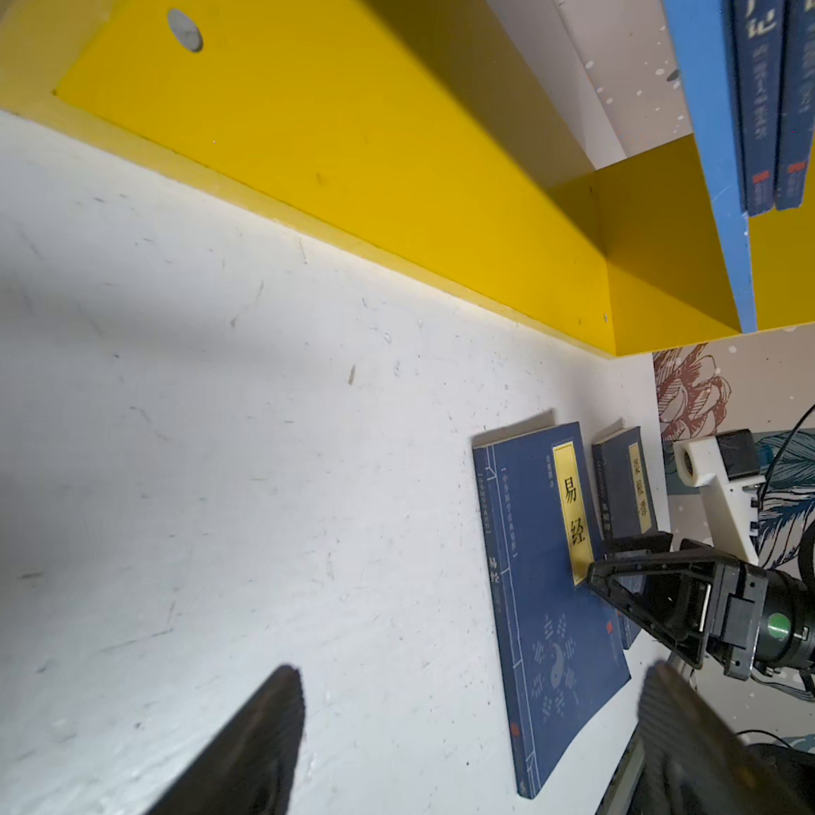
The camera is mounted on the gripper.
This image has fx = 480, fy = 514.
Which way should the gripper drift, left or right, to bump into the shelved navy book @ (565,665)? right
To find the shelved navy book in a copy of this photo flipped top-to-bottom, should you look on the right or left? right
